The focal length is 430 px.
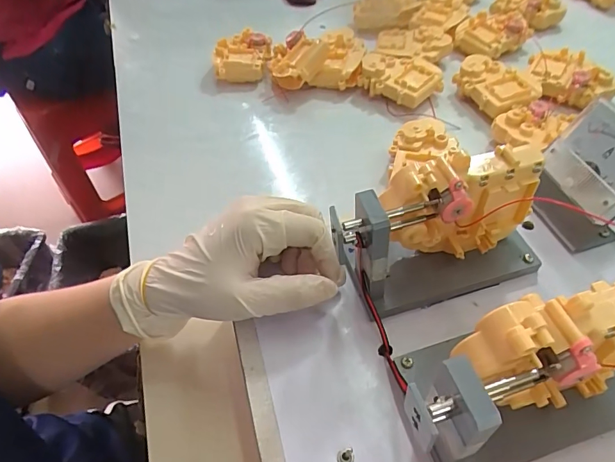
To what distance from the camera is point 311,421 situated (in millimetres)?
234

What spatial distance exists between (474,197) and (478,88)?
314 millimetres

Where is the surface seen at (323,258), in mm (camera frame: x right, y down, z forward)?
(10, 17, 267)

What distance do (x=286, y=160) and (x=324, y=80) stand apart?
121 mm

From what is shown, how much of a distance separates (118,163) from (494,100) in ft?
4.64

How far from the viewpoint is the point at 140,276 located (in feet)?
0.95

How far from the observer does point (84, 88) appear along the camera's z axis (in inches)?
38.52

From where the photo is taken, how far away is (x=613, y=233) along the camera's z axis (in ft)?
0.96

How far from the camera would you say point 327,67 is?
1.768ft

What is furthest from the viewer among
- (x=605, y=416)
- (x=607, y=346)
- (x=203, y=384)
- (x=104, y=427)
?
(x=104, y=427)

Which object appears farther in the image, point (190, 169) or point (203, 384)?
point (190, 169)

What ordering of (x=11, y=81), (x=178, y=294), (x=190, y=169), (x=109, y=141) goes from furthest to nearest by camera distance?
(x=109, y=141), (x=11, y=81), (x=190, y=169), (x=178, y=294)

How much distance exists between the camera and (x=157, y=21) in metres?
0.77

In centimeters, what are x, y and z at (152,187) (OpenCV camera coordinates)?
(-21.1, -6.0, 58.6)

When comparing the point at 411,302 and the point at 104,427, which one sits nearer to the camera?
the point at 411,302

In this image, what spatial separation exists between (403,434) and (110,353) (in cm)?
21.9

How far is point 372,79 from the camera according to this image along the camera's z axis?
518 millimetres

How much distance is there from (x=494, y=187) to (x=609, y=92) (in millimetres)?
361

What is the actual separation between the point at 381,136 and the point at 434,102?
103 millimetres

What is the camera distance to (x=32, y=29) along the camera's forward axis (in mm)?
922

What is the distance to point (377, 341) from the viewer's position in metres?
0.26

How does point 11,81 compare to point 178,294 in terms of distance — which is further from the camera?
point 11,81

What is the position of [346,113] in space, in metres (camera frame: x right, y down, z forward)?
(0.050, -0.147, 0.533)
